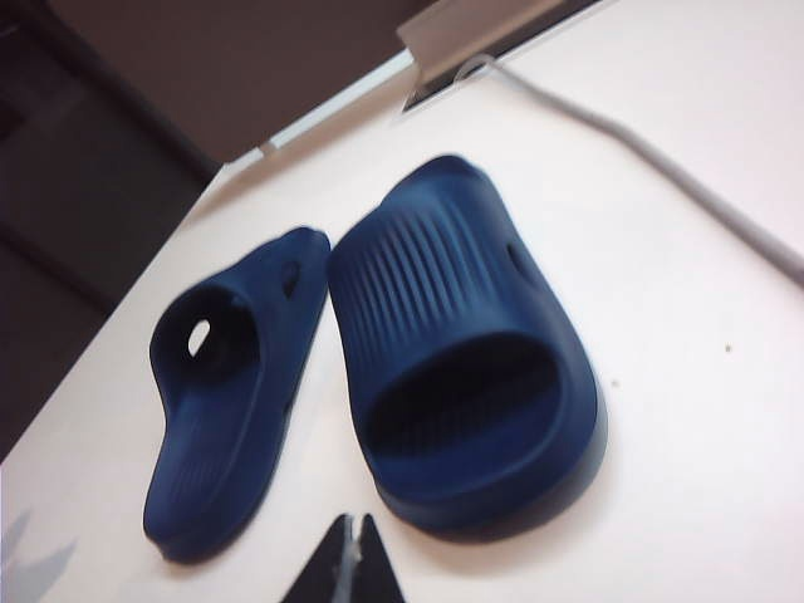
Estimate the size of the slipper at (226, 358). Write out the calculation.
Physical size ≈ 23.1 cm
Edges: (168, 558), (259, 247)
Size in pixels = √((259 - 168)² + (558 - 247)²) = 324 px
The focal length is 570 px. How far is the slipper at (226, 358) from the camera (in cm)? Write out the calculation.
Depth = focal length · physical size / size in pixels = 570 · 23.1 / 324 = 40.6 cm
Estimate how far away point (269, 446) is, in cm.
33.2
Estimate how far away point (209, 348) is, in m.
0.44
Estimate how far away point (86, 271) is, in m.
2.93
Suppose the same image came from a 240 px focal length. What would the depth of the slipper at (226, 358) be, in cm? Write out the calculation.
Depth = focal length · physical size / size in pixels = 240 · 23.1 / 324 = 17.1 cm
